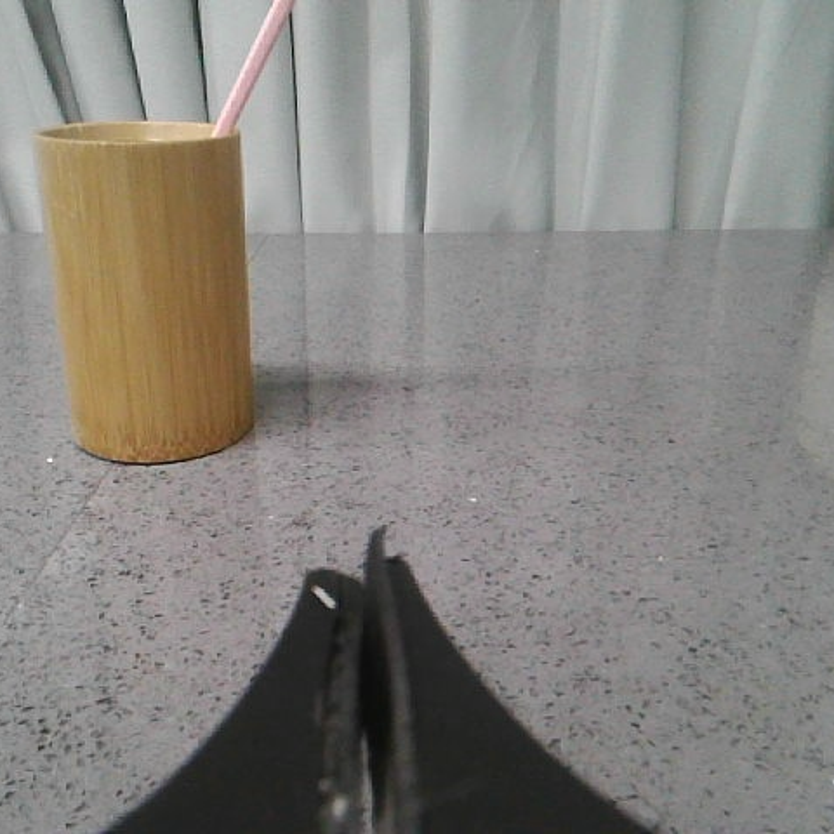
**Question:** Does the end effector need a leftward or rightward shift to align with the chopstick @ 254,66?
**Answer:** left

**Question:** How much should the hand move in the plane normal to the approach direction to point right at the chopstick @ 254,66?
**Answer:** 4.0 cm left, 7.4 cm up

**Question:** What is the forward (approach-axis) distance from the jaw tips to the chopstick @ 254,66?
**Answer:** approx. 26.5 cm

